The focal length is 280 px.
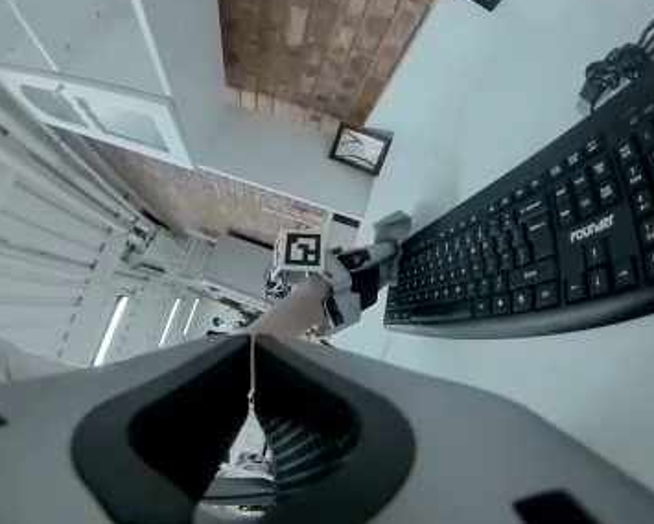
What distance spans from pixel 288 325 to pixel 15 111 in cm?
183.9

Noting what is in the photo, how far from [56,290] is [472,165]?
3476 mm

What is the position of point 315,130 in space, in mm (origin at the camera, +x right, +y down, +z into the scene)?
(-22, -406, 805)

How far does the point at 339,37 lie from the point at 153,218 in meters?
3.525

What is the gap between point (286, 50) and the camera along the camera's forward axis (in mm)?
586

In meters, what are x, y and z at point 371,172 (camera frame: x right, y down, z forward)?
(0.131, -0.247, 0.769)

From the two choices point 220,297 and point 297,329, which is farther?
point 220,297

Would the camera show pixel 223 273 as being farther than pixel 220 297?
No

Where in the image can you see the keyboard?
[584,220]

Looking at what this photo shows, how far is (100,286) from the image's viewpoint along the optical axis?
9.039 ft

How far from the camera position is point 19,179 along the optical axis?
3.927 feet

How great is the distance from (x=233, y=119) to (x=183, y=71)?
1.108 feet

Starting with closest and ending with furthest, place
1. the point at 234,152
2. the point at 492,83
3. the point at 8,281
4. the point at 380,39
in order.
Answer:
the point at 492,83 < the point at 380,39 < the point at 234,152 < the point at 8,281

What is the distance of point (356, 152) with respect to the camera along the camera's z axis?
0.761m

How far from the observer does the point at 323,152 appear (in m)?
0.797

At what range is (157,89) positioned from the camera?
406 mm

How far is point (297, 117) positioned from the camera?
2.803 feet

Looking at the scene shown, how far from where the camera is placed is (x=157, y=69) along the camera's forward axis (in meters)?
0.335
